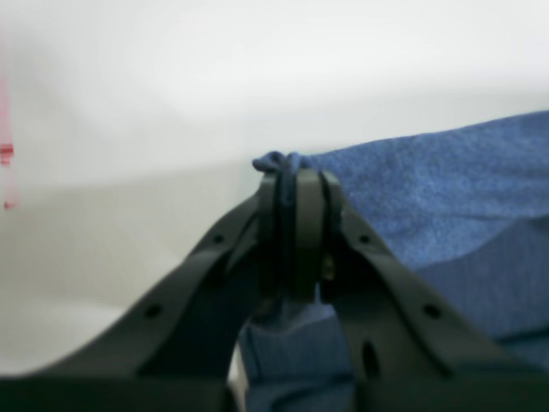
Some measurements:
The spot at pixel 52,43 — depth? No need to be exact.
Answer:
about 23 cm
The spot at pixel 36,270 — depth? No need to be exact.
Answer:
about 22 cm
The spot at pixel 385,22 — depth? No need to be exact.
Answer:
about 22 cm
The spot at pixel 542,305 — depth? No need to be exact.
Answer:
about 18 cm
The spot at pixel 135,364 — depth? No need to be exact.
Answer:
about 5 cm
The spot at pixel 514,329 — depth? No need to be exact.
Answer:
about 18 cm
